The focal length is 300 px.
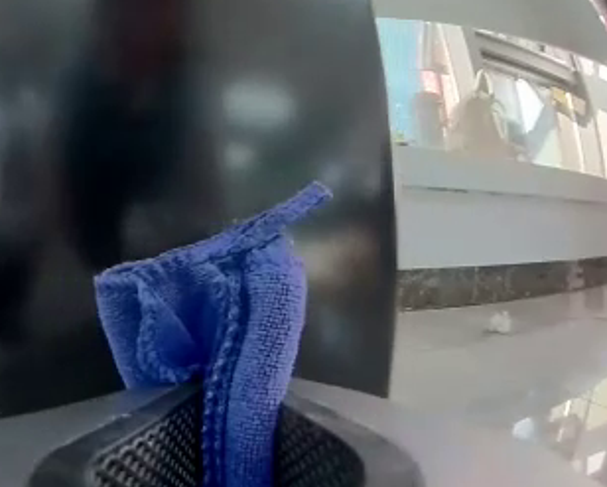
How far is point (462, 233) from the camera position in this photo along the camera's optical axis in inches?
28.94

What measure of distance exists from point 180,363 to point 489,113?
1.081 m

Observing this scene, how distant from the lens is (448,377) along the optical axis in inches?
15.00

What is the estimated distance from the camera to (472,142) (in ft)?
2.771

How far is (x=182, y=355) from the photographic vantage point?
0.091 metres

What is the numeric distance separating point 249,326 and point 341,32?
0.492ft

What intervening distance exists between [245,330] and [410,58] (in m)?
1.241

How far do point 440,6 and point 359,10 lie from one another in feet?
3.467

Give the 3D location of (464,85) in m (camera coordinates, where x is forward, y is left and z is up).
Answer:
(1.060, -0.652, 0.595)

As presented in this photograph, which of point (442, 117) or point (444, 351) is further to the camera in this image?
point (442, 117)

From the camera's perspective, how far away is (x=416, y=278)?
706 mm

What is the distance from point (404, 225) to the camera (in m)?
0.696

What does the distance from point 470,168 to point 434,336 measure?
0.441m

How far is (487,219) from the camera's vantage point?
29.72 inches

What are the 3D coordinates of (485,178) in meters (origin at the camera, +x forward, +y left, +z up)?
(0.745, -0.481, 0.161)

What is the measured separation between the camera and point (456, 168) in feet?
2.361

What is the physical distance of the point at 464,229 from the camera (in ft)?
2.416

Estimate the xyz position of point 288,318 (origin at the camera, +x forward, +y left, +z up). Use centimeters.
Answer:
(8.3, 0.4, -2.1)

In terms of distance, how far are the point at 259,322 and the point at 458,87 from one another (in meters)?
1.311
